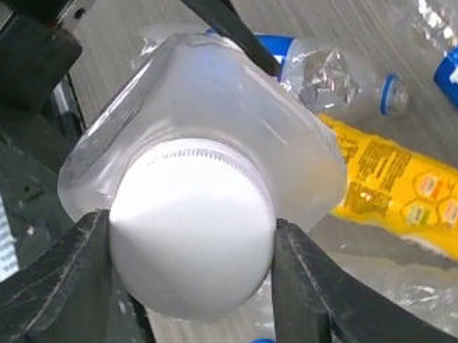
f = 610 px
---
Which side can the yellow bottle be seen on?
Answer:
right
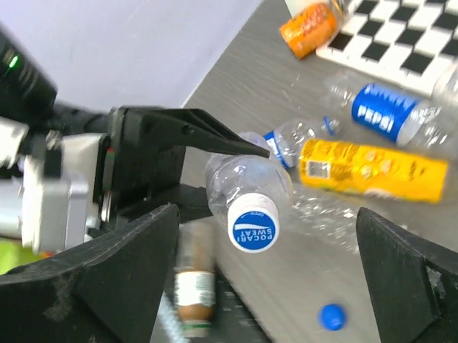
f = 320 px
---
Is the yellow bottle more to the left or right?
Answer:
right
